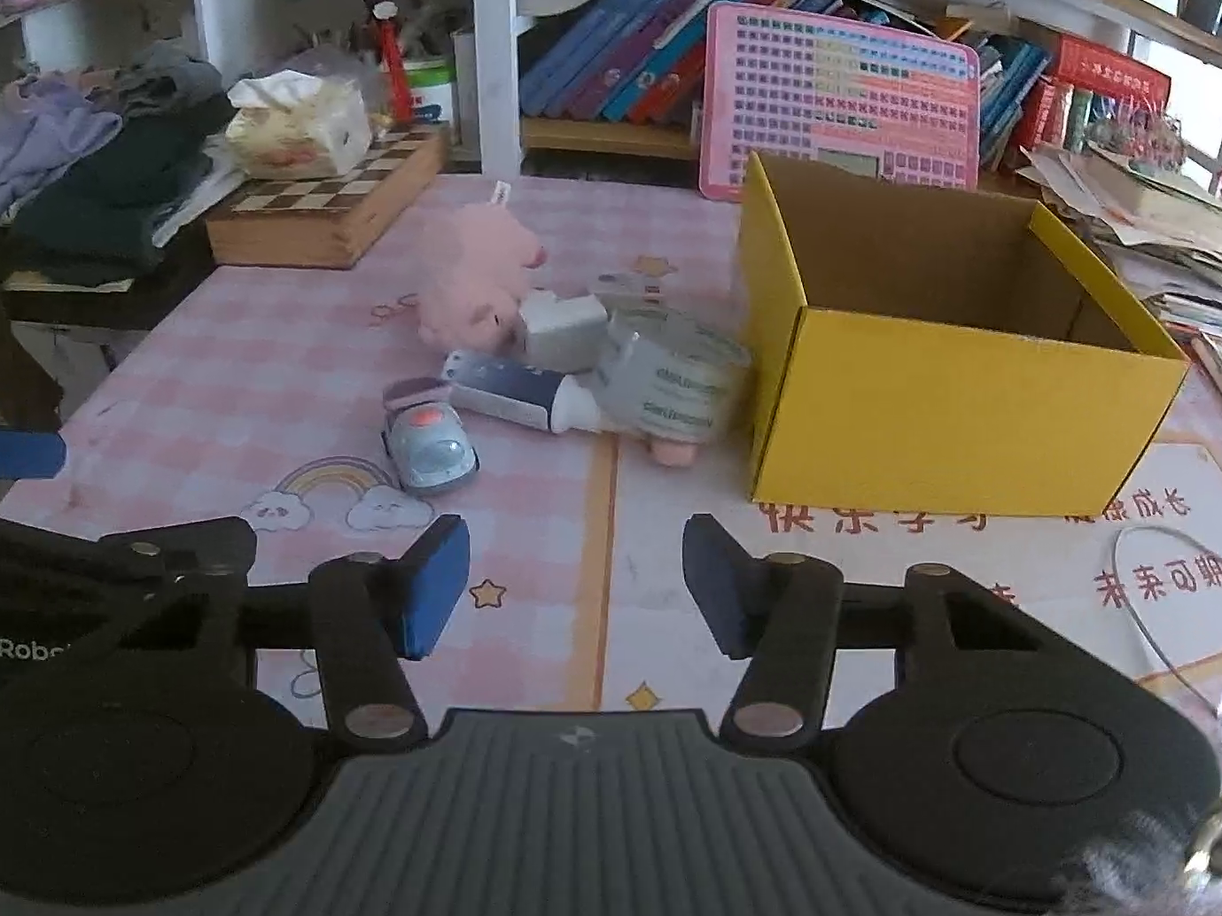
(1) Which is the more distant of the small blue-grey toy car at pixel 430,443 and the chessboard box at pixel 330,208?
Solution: The chessboard box is more distant.
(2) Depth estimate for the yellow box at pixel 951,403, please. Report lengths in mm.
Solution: Estimated at 283 millimeters.
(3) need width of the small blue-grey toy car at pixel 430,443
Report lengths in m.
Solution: My estimate is 0.042 meters.
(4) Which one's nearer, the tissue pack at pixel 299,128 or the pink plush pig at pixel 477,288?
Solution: It looks like the pink plush pig is nearer.
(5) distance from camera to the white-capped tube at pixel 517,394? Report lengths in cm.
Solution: Roughly 36.3 centimeters.
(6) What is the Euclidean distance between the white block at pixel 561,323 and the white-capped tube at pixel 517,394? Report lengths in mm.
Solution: Estimated: 56 millimeters.
